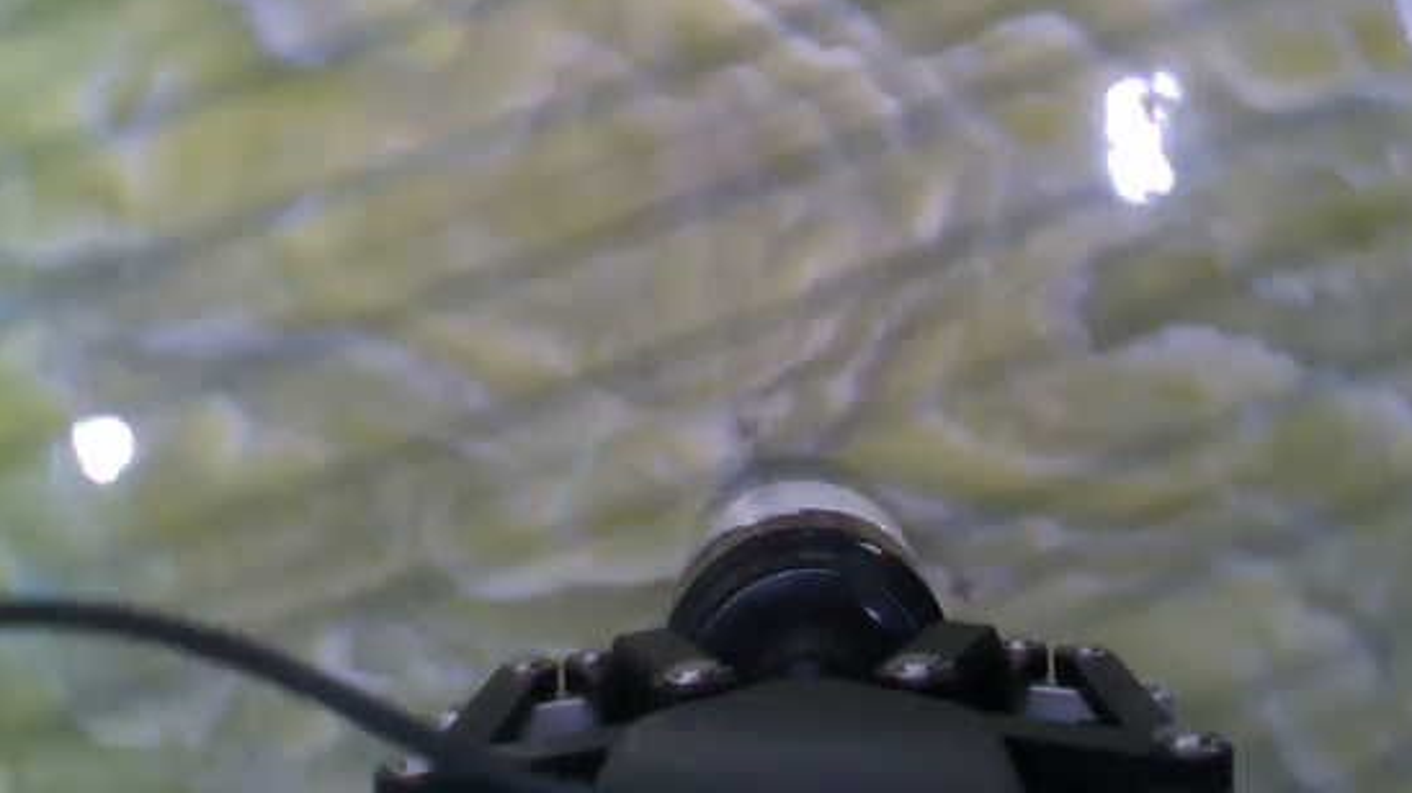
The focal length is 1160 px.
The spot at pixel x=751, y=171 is 0.000 metres above the work surface.
